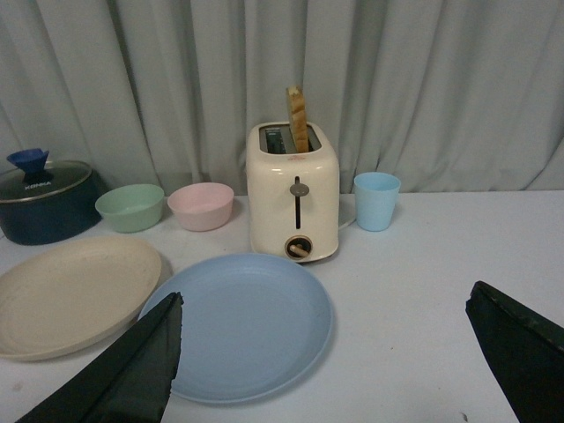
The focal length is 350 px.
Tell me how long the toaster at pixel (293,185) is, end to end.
roughly 7.1 inches

